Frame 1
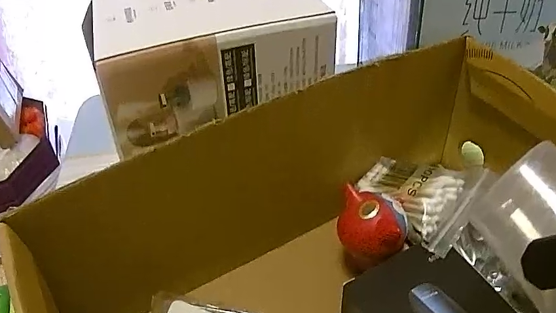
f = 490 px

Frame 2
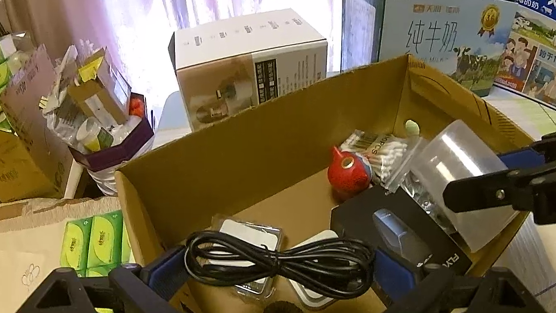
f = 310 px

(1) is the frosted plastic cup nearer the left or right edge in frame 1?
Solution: right
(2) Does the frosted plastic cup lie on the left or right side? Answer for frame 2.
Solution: right
